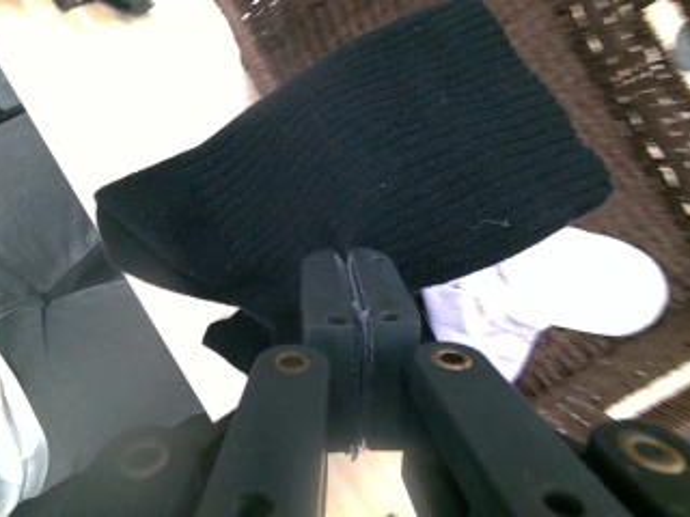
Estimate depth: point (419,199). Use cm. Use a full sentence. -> The distance between the lens and point (419,199) is 15.8 centimeters.
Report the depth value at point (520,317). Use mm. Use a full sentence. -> Point (520,317) lies at roughly 392 millimeters from the camera.
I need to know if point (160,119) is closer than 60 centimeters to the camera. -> Yep
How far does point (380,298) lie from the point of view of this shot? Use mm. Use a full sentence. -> Looking through the camera, point (380,298) is about 90 millimeters away.
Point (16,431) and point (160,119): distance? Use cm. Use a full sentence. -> The Euclidean distance from point (16,431) to point (160,119) measures 35.8 centimeters.
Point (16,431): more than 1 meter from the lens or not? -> Nope
